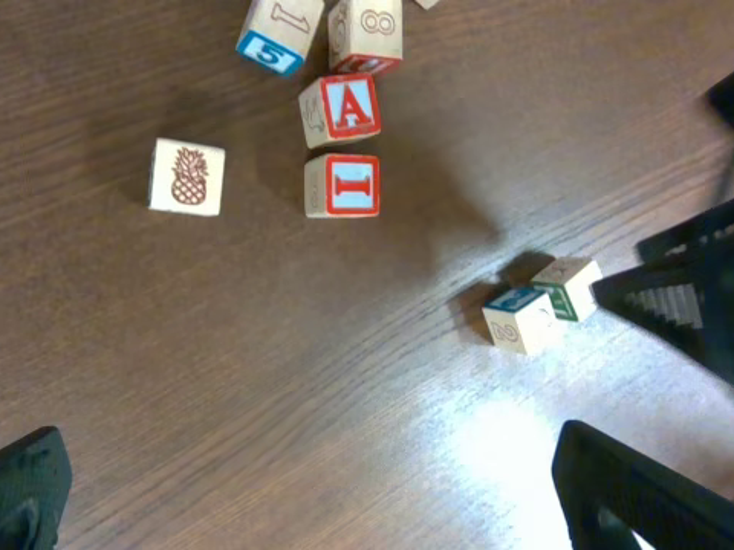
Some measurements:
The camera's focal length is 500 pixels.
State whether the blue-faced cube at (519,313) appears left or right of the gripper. Right.
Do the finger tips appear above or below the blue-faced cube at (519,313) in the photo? Below.
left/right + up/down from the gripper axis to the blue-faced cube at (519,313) Right: 12.2 cm, then down: 7.7 cm.
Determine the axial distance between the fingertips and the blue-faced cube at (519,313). 18.4 cm.
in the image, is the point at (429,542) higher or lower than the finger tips Lower.
